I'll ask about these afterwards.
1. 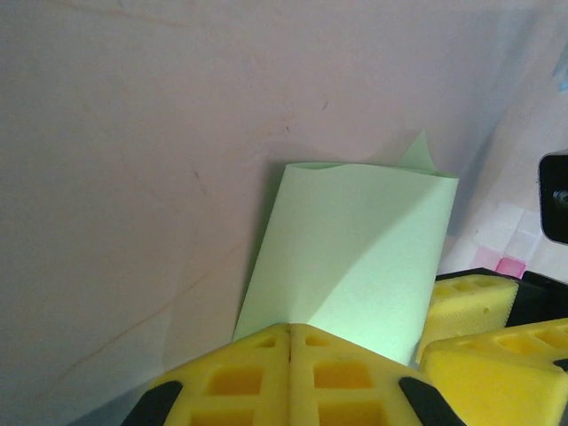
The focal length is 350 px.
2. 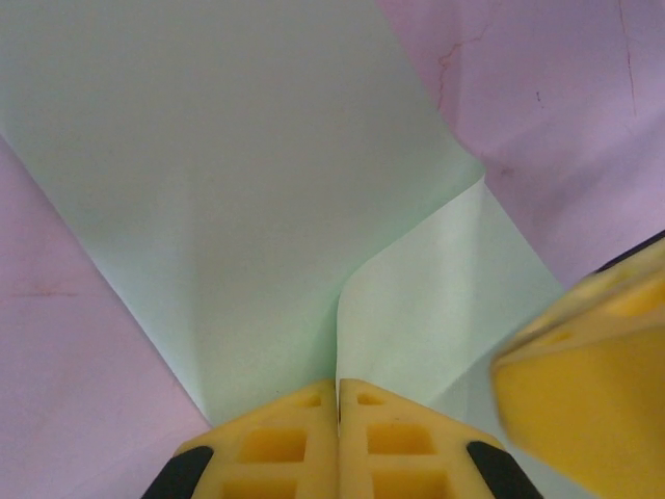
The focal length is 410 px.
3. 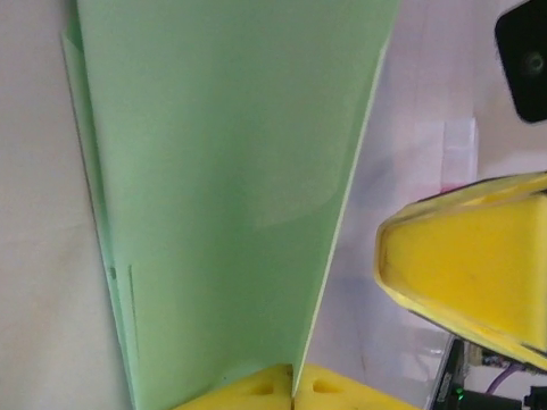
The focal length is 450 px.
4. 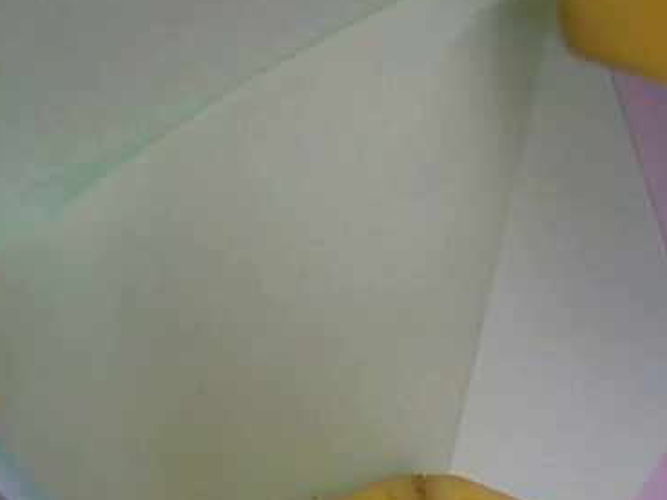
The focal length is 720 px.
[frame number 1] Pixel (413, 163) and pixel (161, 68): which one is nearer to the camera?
pixel (161, 68)
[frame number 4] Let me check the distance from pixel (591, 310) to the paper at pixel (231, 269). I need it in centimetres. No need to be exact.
6
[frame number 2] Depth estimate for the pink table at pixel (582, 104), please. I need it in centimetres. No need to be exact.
16
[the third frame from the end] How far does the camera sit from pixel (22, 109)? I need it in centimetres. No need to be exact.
8
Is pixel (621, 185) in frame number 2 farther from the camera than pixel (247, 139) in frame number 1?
yep
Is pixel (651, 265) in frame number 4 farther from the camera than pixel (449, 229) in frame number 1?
nope
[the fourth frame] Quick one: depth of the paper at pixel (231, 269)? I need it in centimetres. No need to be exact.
8
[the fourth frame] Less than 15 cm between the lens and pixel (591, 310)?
yep
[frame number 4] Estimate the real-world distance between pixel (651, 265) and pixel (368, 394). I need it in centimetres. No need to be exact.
6
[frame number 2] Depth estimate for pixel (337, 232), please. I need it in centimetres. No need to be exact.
10
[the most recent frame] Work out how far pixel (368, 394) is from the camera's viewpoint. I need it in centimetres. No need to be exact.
9
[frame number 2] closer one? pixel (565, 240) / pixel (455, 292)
pixel (455, 292)
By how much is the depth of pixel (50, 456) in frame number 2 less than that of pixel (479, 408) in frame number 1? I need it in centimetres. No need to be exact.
3
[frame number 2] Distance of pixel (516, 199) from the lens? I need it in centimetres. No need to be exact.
13
